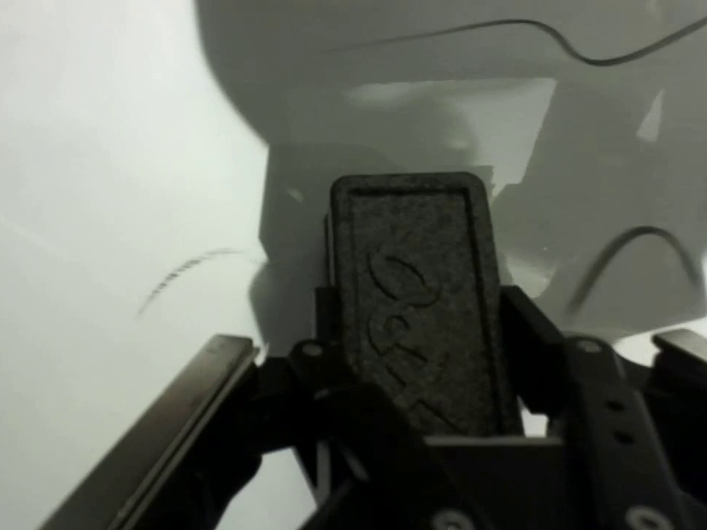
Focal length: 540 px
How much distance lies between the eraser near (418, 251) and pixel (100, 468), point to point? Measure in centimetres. 10.3 cm
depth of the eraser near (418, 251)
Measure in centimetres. 16.0 cm
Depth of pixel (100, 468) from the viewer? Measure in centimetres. 8.5 cm
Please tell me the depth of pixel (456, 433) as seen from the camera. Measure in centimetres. 14.1 cm
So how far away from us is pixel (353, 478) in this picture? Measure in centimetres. 8.6 cm
